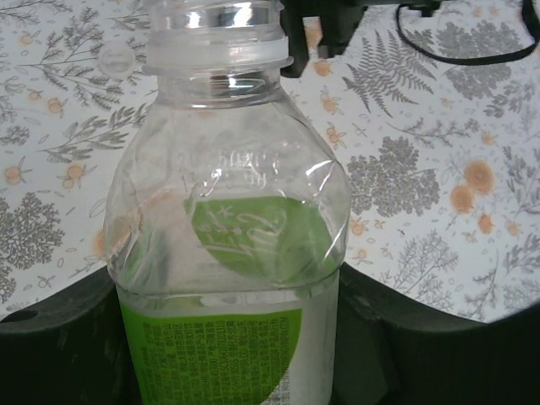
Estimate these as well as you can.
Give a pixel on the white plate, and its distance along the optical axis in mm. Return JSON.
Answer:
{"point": null, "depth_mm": null}
